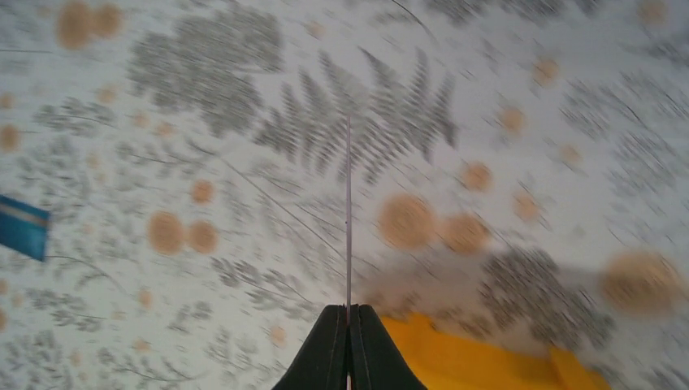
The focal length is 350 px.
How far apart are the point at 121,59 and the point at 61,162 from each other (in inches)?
4.84

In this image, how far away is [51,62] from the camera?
0.340 m

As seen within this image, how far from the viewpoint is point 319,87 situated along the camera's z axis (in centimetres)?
26.3

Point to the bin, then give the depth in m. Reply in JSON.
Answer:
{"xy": [488, 362], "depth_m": 0.215}

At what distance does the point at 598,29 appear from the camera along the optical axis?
210mm

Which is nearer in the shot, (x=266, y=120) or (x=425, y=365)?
(x=425, y=365)

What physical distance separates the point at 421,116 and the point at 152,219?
0.251m

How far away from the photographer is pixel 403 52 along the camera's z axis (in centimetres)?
24.4

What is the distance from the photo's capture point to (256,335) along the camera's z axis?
29.0 cm

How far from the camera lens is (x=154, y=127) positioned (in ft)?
1.013

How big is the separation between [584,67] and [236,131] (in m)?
0.250

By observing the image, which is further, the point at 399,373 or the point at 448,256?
the point at 448,256

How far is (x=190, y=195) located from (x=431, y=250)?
0.206 meters

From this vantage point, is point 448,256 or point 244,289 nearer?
point 448,256

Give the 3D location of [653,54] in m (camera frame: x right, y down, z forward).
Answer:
(0.181, -0.084, 0.203)

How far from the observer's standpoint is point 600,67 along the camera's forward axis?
8.31 inches

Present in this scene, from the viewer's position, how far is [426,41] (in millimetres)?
239

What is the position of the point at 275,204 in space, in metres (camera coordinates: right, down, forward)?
(-0.056, 0.005, 0.279)
